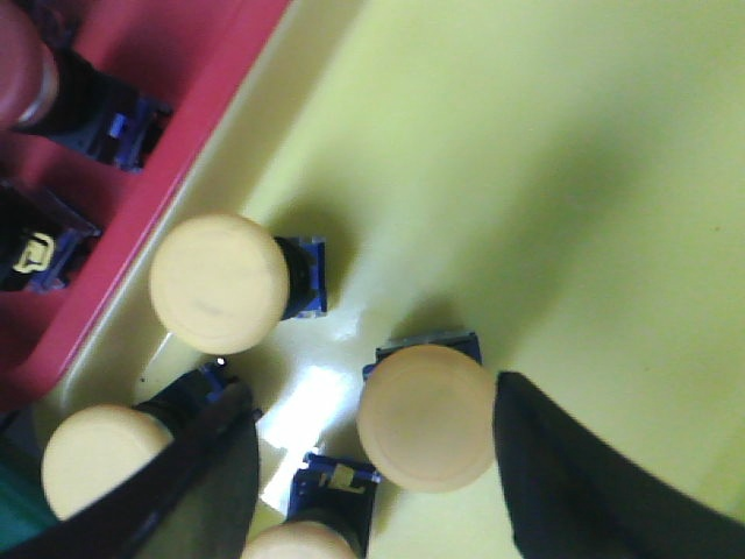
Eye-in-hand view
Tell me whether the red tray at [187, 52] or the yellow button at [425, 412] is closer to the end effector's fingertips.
yellow button
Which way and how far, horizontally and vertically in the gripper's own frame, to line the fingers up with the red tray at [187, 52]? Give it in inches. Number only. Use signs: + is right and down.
(-3.0, -2.7)
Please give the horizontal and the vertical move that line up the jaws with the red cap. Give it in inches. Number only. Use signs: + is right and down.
(-3.8, -2.8)
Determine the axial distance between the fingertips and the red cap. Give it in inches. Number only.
2.7
